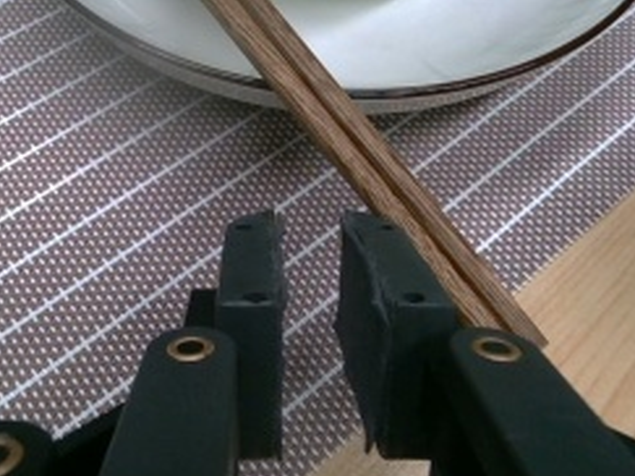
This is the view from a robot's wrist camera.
What's the z-distance of the point at x=388, y=27 from the camera? Answer in cm. A rough figure will do.
Roughly 21cm.
What's the depth of the chopsticks near x=327, y=111 in this frame? Answer in cm. A rough figure will do.
Roughly 15cm.
